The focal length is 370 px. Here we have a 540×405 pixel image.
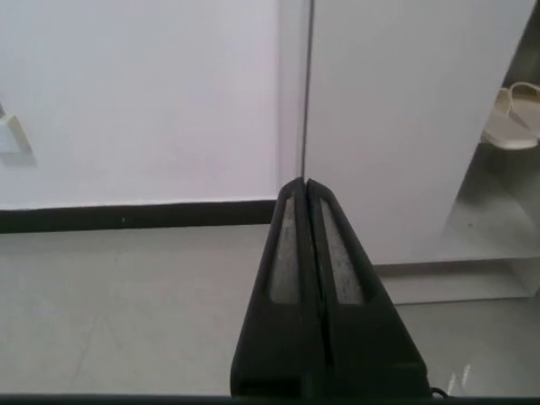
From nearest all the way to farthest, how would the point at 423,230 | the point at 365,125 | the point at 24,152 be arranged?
the point at 365,125
the point at 423,230
the point at 24,152

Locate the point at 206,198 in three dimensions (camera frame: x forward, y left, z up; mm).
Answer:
(772, 133, 9)

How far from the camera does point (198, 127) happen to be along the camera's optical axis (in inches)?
26.67

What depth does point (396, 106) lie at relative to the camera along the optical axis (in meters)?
0.416

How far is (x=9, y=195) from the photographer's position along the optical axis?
0.741 m

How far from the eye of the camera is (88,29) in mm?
572

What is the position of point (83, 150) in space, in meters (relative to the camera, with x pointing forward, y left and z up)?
(0.692, 0.350, 0.099)

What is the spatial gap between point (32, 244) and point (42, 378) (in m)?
0.300

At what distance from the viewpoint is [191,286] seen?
2.294 feet

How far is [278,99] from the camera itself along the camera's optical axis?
655mm

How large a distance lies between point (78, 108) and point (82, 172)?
13.4 cm

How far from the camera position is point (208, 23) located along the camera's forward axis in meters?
0.575

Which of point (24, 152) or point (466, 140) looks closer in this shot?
point (466, 140)

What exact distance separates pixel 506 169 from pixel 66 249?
0.903 meters

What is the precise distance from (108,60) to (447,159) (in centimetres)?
53.9

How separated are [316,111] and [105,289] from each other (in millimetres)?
533

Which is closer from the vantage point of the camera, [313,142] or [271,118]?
[313,142]

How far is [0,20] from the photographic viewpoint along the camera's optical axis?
0.558 m

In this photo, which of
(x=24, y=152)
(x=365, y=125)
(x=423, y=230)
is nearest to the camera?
(x=365, y=125)

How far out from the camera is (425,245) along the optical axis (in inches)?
22.63

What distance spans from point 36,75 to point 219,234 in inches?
16.94

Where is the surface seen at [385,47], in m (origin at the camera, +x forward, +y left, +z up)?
(0.372, -0.118, 0.158)
